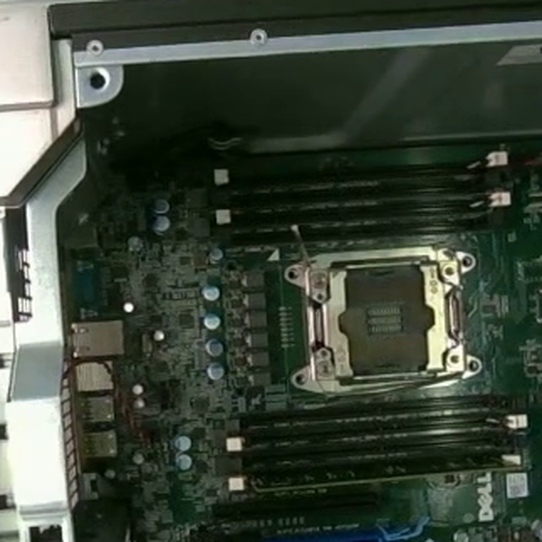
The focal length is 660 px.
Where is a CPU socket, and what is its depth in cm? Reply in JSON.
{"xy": [385, 314], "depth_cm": 34.8}
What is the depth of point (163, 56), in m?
0.199
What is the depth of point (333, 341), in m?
0.347
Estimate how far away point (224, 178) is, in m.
0.328
